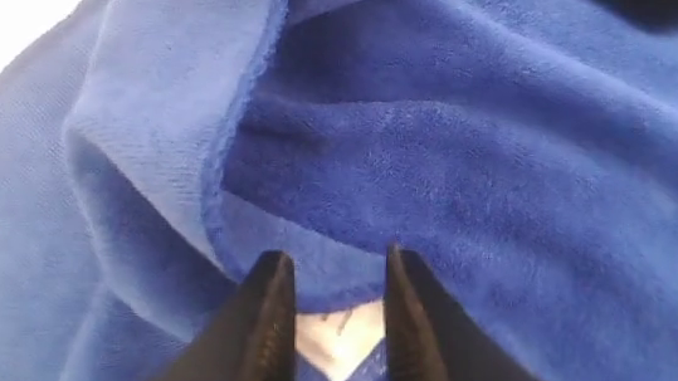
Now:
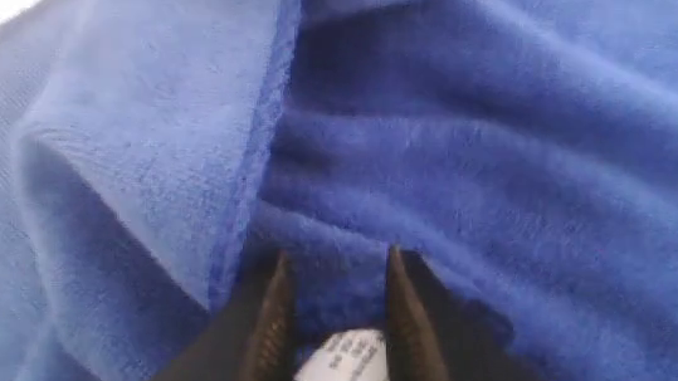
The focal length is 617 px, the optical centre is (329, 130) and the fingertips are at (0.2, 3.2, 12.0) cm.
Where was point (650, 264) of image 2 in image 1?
[578, 213]
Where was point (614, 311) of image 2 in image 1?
[548, 251]
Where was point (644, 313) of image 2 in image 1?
[571, 252]
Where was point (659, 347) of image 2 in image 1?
[583, 278]
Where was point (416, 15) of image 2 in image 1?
[387, 14]
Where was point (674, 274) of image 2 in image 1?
[596, 220]
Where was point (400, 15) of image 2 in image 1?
[374, 14]
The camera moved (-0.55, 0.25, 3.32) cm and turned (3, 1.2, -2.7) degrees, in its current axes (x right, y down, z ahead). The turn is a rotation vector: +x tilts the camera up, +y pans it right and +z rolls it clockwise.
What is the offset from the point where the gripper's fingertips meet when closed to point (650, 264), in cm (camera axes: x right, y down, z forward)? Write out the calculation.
Match in image 1: (578, 213)
Lens distortion: small
With the camera's turn undone = (578, 213) rotated by (-3, -1.2, 2.7) degrees = (560, 257)
Disparity in x = 560 - 650 = -90 px
Pixels from centre = 560 - 329 = 231 px
Depth = (focal length * move right - pixels from centre * move ahead) / disparity = (617 * (-0.55) - 231 * 3.32) / (-90) = (-339.35 - 766.92) / (-90) = -1106.27 / (-90) = 12.3 cm
Right of the camera = (x - centre x) * depth / focal length = (650 - 329) * 12.3 / 617 = 6.4 cm
Down from the camera = (y - centre y) * depth / focal length = (264 - 130) * 12.3 / 617 = 2.7 cm
From the fingertips = (right, down, depth) - fingertips = (6.4, 2.7, 12.3) - (0.2, 3.2, 12.0) = (6.2, -0.5, 0.3) cm
Is that point where the fingertips would close? no
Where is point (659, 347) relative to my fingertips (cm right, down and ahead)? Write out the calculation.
Match in image 1: (583, 278)
Lens distortion: small
With the camera's turn undone = (583, 278) rotated by (-3, -1.2, 2.7) degrees = (564, 323)
Disparity in x = 564 - 659 = -95 px
Pixels from centre = 564 - 329 = 235 px
Depth = (focal length * move right - pixels from centre * move ahead) / disparity = (617 * (-0.55) - 235 * 3.32) / (-95) = (-339.35 - 780.2) / (-95) = -1119.55 / (-95) = 11.8 cm
Right of the camera = (x - centre x) * depth / focal length = (659 - 329) * 11.8 / 617 = 6.3 cm
Down from the camera = (y - centre y) * depth / focal length = (347 - 130) * 11.8 / 617 = 4.2 cm
From the fingertips = (right, down, depth) - fingertips = (6.3, 4.2, 11.8) - (0.2, 3.2, 12.0) = (6.1, 1.0, -0.2) cm
Is that point where the fingertips would close? no
